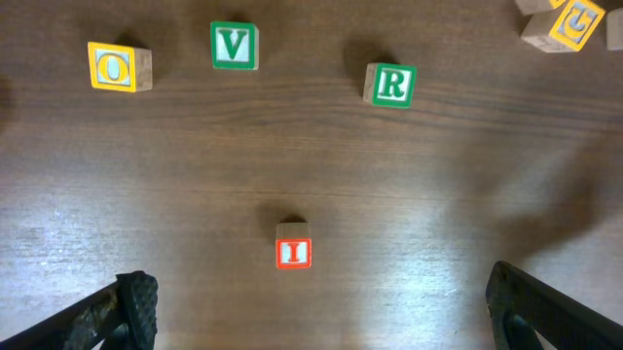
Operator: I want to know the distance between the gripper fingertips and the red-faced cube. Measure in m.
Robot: 0.180
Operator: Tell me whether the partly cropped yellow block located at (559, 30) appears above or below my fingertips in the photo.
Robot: above
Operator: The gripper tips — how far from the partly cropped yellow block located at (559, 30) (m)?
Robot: 0.267
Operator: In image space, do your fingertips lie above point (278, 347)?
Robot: yes
